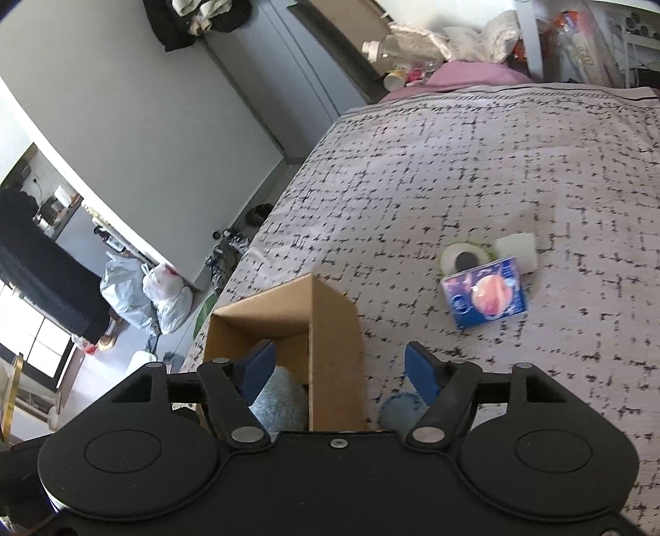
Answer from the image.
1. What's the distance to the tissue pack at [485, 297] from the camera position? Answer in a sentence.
The depth is 25.2 centimeters.
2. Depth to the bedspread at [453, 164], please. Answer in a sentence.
I'd say 42.2 centimeters.
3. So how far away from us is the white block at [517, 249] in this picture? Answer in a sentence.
The depth is 26.4 centimeters.
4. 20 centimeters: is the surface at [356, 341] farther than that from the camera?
Yep
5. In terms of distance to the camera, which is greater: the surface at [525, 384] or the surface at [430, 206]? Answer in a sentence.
The surface at [430, 206], it's more distant.
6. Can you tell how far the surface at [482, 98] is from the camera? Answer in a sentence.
Its depth is about 48.0 centimeters.
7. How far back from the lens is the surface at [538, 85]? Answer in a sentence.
The surface at [538, 85] sits about 42.1 centimeters away.
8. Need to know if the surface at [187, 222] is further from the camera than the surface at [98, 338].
Nope
